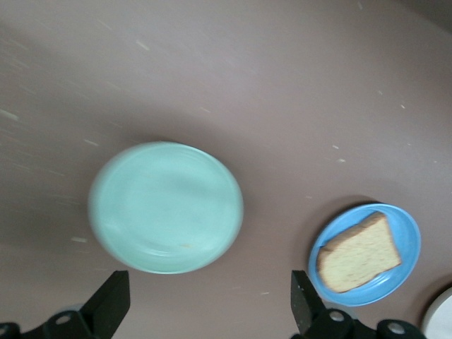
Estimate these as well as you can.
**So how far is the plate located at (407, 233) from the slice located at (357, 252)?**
10.0 centimetres.

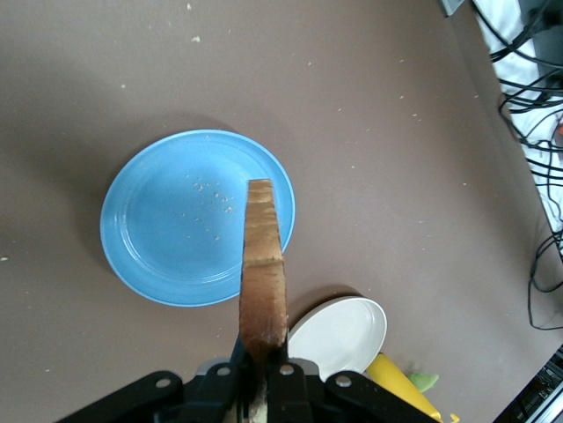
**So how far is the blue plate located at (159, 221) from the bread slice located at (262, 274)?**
24.1 centimetres.

